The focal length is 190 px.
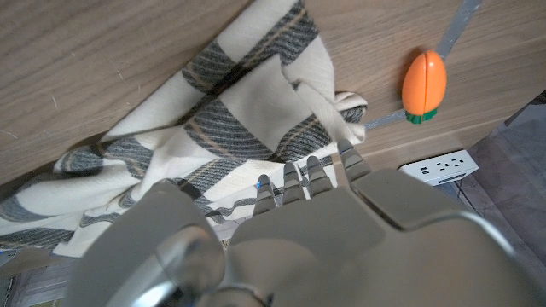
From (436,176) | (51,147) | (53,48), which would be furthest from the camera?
(436,176)

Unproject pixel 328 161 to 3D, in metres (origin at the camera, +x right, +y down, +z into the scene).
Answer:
(0.111, 0.006, 0.351)

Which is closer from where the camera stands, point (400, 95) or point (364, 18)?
point (364, 18)

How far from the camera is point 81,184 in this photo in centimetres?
21.8

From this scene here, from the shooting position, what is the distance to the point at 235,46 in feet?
0.49

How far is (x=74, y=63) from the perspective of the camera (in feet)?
0.47

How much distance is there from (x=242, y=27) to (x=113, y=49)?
96mm

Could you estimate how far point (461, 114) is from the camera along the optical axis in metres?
0.31

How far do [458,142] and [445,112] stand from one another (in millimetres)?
170

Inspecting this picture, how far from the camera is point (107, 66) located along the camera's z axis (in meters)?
0.15

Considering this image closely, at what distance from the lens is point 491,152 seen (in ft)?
1.50

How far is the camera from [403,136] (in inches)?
13.04

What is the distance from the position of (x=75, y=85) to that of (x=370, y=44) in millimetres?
257

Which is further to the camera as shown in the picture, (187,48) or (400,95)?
(400,95)

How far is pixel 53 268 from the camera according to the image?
0.64 metres

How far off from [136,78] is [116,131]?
0.221 feet

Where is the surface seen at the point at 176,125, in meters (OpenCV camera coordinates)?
(-0.095, -0.031, 0.194)
